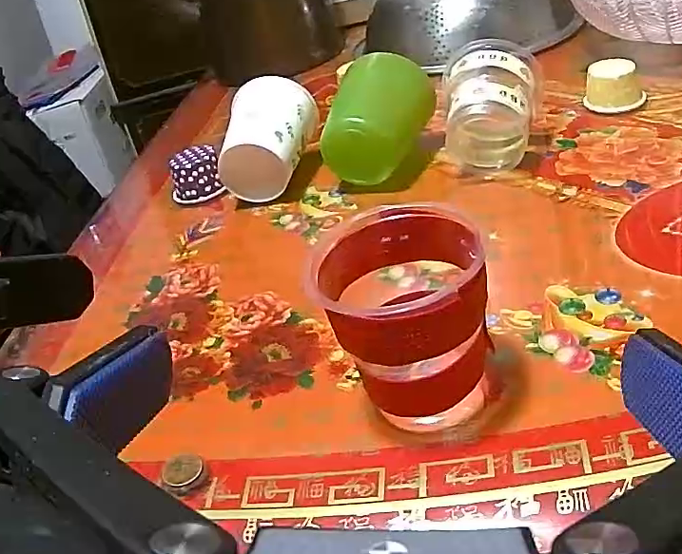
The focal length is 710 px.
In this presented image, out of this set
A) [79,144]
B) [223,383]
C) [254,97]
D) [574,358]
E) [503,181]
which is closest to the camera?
[574,358]

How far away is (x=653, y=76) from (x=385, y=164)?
0.805ft

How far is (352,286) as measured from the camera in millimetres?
297

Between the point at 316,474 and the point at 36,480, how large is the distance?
0.225 metres

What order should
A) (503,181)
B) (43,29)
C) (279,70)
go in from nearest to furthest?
(503,181)
(279,70)
(43,29)

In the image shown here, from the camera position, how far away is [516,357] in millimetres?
315

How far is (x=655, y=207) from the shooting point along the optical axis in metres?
0.374

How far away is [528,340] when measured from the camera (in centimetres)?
32.1

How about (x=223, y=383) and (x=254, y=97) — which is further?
(x=254, y=97)

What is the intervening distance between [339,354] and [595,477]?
0.472 ft

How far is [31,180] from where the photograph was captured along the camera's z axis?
1.135 m

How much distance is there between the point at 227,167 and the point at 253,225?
4.4cm

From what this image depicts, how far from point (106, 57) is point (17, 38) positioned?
0.474 m

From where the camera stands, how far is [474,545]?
0.200 feet

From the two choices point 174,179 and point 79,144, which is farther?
point 79,144

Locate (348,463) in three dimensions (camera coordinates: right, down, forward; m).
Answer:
(0.002, 0.079, 0.291)

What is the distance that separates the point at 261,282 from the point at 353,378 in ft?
0.364

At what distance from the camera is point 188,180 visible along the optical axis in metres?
0.518

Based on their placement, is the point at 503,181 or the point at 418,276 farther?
the point at 503,181

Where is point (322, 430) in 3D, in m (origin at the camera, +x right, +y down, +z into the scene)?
(-0.009, 0.069, 0.310)

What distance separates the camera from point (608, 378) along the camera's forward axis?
0.287m

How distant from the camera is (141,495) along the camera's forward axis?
0.069m

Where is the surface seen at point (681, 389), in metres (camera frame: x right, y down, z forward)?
(0.053, 0.019, 0.102)
